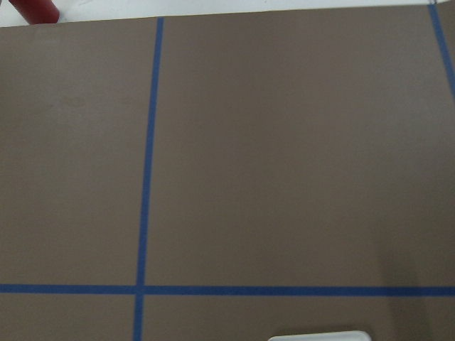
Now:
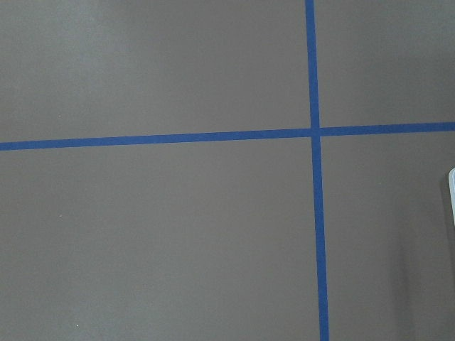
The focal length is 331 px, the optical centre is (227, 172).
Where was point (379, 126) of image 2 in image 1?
[198, 287]
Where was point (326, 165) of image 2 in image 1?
[143, 327]
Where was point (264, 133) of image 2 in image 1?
[89, 289]
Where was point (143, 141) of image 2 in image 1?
out of view
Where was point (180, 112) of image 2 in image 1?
[16, 262]
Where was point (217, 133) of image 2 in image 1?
[45, 286]
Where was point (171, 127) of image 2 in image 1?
[4, 276]
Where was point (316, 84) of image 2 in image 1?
[144, 241]
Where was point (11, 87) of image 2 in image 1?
out of view
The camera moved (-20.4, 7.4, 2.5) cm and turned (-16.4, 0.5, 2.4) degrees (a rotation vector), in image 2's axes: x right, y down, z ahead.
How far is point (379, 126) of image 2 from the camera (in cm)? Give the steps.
In image 1: (198, 287)
Lens distortion: small
Without the rotation = (198, 287) rotated by (16.4, -0.5, -2.4) degrees = (199, 189)
Parallax in x = 199 - 379 = -180 px
Pixels from centre = 199 - 227 = -28 px
Depth = (focal length × move right - pixels from centre × move ahead) / parallax = (331 × (-20.4) - (-28) × 2.5) / (-180) = (-6752.4 - (-70)) / (-180) = -6682.4 / (-180) = 37.1 cm
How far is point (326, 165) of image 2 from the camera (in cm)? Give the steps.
In image 1: (143, 327)
Lens distortion: small
Without the rotation = (143, 327) rotated by (16.4, -0.5, -2.4) degrees = (151, 226)
Parallax in x = 151 - 326 = -175 px
Pixels from centre = 151 - 227 = -76 px
Depth = (focal length × move right - pixels from centre × move ahead) / parallax = (331 × (-20.4) - (-76) × 2.5) / (-175) = (-6752.4 - (-190)) / (-175) = -6562.4 / (-175) = 37.5 cm
